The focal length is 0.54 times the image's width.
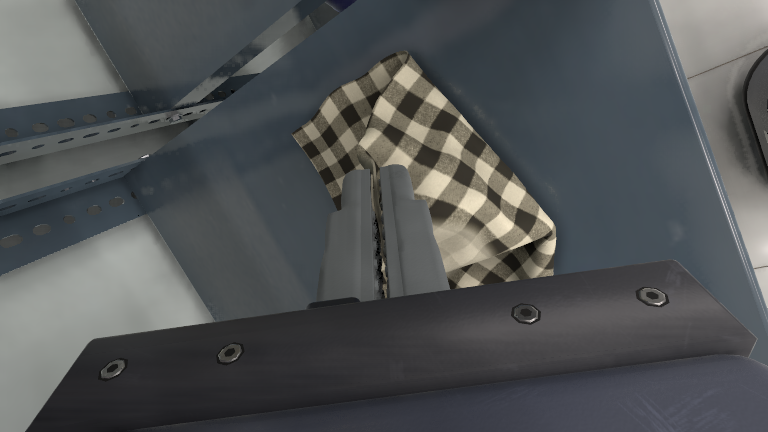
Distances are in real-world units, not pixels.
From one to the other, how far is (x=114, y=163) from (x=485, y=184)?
0.34 meters

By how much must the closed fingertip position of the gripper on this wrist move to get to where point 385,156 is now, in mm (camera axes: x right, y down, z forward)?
(3, -15, 13)

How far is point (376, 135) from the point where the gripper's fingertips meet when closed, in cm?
2.7

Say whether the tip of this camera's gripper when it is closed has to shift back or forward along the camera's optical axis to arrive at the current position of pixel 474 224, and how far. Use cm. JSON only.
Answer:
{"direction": "forward", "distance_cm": 2.4}

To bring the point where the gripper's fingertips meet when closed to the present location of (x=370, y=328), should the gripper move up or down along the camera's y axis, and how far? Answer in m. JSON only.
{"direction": "down", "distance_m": 0.029}

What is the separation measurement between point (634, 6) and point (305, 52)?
165 millimetres

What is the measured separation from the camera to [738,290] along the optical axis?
0.658ft

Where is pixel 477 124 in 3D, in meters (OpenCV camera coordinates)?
(0.049, -0.048, 0.221)

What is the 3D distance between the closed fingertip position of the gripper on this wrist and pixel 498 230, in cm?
6.4

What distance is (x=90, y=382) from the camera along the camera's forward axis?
7.1 centimetres

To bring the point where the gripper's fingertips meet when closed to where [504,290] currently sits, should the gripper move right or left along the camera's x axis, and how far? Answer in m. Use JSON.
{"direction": "right", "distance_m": 0.024}

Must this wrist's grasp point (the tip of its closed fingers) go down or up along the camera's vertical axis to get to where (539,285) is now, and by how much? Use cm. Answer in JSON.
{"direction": "down", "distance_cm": 2.3}

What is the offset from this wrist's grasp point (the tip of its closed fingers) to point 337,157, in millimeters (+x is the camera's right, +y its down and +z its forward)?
(-26, -26, 96)

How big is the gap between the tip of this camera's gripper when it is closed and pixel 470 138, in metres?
0.07

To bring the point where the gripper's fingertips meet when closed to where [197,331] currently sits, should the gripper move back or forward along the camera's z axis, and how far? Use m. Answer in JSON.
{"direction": "back", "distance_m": 0.086}

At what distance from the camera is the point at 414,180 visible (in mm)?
178

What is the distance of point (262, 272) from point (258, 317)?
264mm

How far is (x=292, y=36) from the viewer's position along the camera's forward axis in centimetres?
66.8

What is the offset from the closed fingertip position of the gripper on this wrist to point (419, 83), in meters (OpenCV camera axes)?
(0.019, -0.054, 0.041)

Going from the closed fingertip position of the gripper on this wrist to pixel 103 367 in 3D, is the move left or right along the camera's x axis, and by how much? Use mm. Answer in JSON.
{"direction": "left", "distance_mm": 47}
